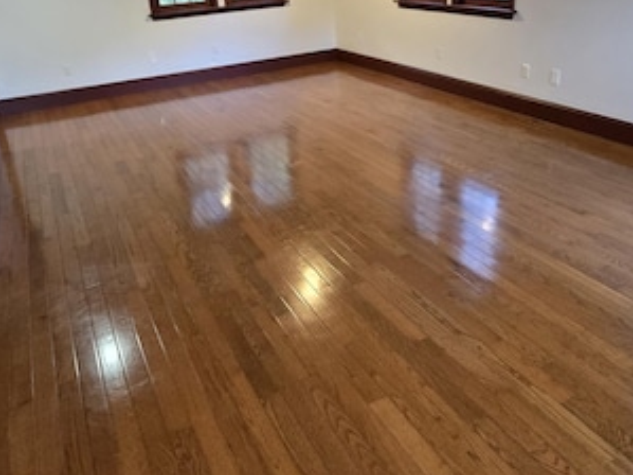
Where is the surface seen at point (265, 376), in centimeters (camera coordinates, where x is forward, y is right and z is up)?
(213, -18, -49)

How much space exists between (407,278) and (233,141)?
2.47 metres

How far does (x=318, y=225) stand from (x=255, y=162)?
118 centimetres

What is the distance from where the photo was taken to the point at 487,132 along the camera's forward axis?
4.41 metres

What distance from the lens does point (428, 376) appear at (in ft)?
6.79

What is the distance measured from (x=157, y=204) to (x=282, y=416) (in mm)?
1997

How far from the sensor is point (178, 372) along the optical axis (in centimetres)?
218

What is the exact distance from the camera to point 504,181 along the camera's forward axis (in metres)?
3.53

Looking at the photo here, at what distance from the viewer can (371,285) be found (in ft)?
8.53

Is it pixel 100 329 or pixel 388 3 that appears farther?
pixel 388 3

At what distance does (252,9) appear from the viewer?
659 centimetres

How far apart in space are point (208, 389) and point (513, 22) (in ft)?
13.4

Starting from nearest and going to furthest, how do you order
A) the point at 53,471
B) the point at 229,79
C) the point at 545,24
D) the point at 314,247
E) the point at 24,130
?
the point at 53,471 → the point at 314,247 → the point at 545,24 → the point at 24,130 → the point at 229,79

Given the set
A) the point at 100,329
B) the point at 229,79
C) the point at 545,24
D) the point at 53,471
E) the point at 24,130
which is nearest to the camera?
the point at 53,471

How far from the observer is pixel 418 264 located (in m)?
2.72

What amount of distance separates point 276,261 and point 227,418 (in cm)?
101

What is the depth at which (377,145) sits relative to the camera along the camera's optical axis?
14.1ft

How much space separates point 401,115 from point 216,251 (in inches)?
105

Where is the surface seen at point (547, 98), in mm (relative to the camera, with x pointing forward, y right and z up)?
(4514, 1970, 1198)

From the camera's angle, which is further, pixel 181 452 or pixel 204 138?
pixel 204 138

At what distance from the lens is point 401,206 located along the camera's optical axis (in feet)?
10.8

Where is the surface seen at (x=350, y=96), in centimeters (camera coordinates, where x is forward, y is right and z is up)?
(565, 36, 151)

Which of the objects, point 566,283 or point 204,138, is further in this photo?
point 204,138
